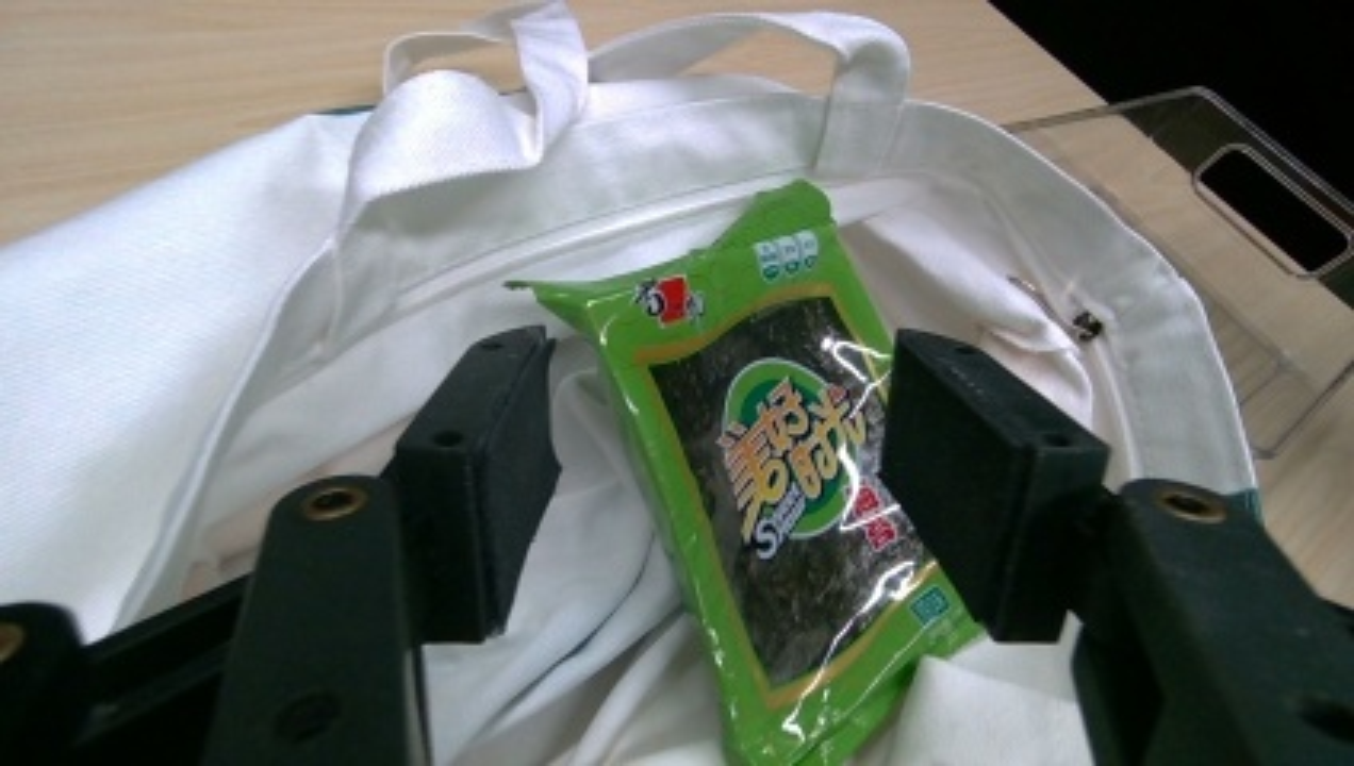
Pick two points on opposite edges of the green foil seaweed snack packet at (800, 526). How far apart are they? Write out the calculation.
Real size ≈ 13.2 cm
Opposite edges: (685, 256), (883, 720)
Apparent size = √((883 − 685)² + (720 − 256)²) = 504 px
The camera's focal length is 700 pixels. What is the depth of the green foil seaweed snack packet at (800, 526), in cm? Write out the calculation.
Depth = focal length × real size ÷ apparent size = 700 × 13.2 ÷ 504 = 18.3 cm
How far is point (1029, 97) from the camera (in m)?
0.51
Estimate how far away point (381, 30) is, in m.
0.32
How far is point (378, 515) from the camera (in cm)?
7.0
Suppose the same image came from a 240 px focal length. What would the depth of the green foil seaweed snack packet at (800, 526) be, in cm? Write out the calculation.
Depth = focal length × real size ÷ apparent size = 240 × 13.2 ÷ 504 = 6.3 cm
